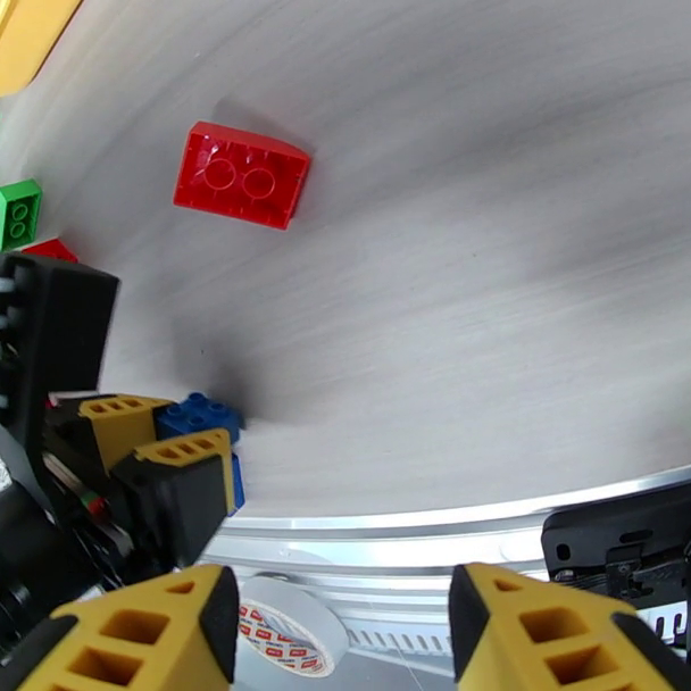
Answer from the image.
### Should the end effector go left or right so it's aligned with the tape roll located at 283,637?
left

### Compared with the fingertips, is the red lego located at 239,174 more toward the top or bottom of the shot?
top

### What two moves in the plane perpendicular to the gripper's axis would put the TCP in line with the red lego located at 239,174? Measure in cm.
left by 4.4, up by 6.6

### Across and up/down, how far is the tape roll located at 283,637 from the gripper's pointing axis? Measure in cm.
left by 5.5, down by 26.5

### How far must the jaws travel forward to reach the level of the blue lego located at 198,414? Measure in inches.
5.5

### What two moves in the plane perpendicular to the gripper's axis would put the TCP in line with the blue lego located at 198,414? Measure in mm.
left by 80, down by 54

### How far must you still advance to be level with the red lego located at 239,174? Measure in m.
0.125

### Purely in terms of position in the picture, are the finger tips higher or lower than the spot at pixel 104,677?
higher

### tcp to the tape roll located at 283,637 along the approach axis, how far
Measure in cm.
12.8

